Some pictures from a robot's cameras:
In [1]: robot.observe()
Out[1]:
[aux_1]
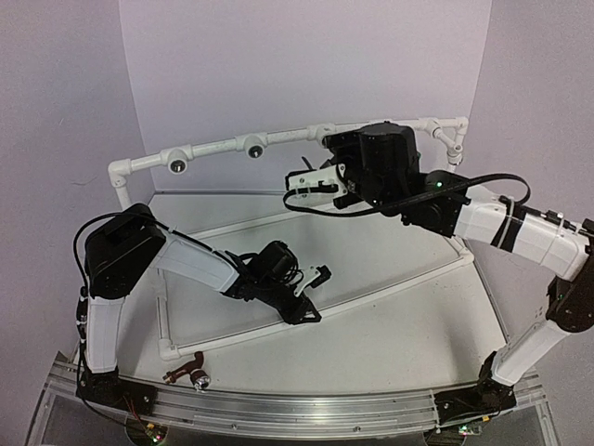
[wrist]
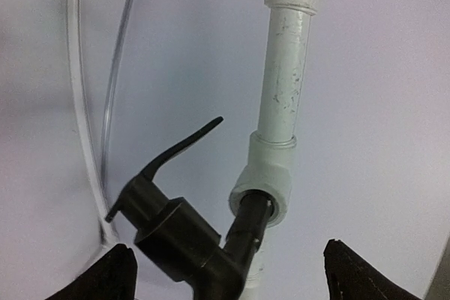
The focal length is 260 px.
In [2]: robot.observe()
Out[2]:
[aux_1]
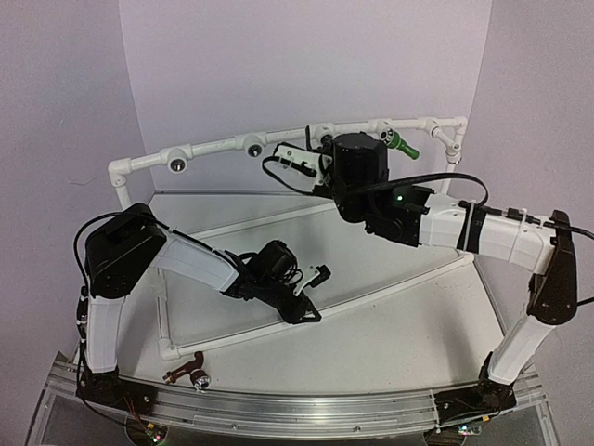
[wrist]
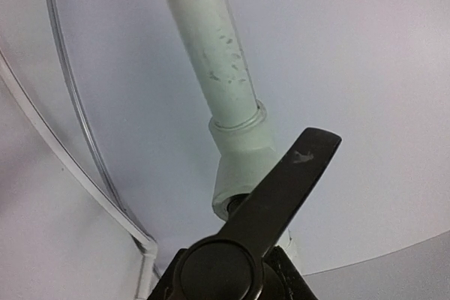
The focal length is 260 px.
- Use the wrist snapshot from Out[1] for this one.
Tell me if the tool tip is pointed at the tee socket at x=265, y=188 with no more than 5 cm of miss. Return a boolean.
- True
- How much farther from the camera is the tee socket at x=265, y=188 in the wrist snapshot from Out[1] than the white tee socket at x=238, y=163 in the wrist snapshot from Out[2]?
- 2.7 cm
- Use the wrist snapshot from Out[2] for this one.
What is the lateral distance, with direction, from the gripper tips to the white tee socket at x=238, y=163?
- 0.3 cm right
